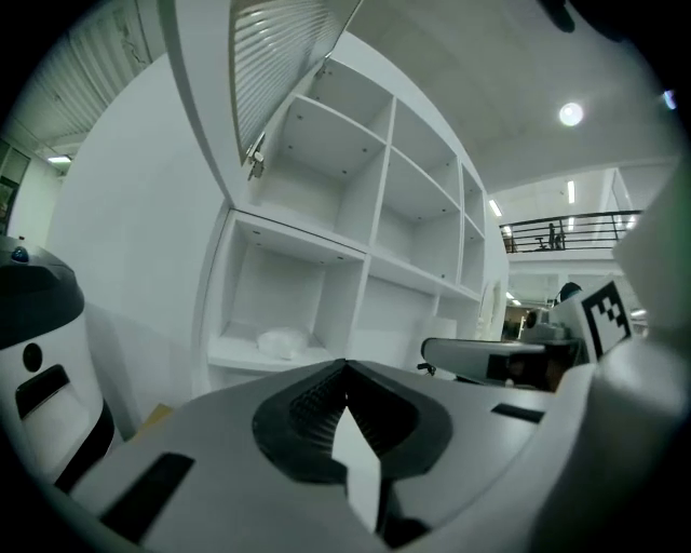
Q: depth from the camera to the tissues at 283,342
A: 31.1 centimeters.
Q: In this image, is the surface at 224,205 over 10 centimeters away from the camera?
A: Yes.
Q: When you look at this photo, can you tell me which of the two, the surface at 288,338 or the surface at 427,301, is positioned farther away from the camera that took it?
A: The surface at 427,301.
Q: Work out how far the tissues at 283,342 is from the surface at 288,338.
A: 2.0 centimeters.
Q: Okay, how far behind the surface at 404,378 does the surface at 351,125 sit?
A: 26.0 centimeters.
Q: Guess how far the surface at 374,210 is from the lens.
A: 36.3 centimeters.
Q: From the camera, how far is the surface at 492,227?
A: 143.1 centimeters.
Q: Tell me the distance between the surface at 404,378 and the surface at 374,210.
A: 35.8 centimeters.
